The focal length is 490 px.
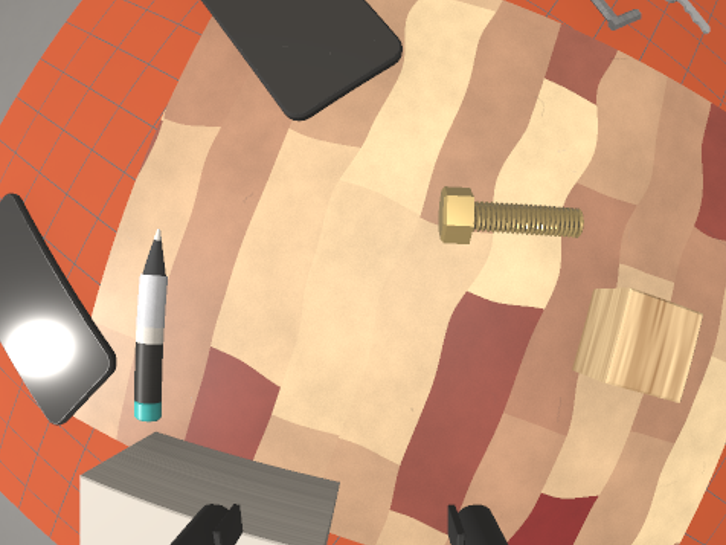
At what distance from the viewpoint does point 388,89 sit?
0.839ft

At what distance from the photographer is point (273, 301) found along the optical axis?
25.3 cm

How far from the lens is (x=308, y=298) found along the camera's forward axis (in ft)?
0.827

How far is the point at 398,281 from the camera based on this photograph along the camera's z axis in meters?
0.250

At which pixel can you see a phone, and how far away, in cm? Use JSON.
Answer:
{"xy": [37, 312], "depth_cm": 25.2}

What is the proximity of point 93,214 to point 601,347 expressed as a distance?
0.291m

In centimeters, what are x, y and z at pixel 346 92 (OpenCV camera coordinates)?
(-0.9, -9.8, 25.3)

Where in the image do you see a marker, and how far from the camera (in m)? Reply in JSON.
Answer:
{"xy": [150, 335], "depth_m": 0.241}

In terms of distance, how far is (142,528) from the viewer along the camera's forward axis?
0.170m

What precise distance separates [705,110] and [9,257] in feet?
1.485

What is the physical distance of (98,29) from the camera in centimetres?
27.0

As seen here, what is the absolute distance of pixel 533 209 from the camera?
230mm

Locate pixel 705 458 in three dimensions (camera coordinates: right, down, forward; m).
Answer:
(0.213, 0.113, 0.234)

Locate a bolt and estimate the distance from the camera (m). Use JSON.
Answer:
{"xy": [501, 217], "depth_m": 0.231}

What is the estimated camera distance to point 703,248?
0.241 metres
